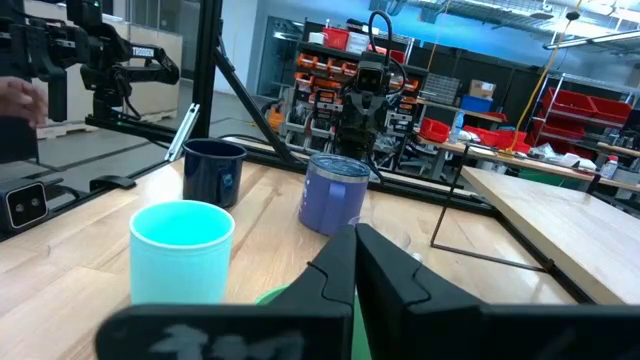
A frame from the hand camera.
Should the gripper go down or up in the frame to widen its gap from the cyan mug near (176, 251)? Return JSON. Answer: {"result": "up"}
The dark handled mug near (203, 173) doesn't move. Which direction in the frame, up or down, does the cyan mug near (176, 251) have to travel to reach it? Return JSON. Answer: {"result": "up"}
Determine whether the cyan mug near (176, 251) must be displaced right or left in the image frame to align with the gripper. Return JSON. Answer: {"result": "right"}
